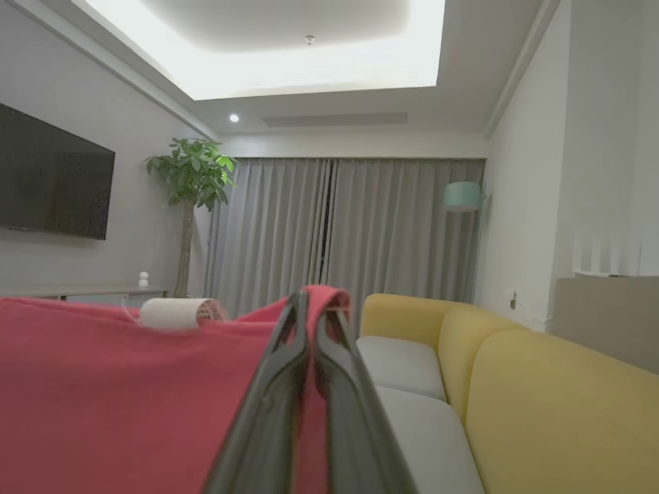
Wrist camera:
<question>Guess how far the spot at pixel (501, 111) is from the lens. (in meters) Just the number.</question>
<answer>2.89</answer>
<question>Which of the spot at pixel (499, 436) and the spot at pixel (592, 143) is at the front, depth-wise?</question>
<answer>spot at pixel (499, 436)</answer>
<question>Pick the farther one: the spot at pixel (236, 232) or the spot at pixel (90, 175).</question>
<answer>spot at pixel (236, 232)</answer>
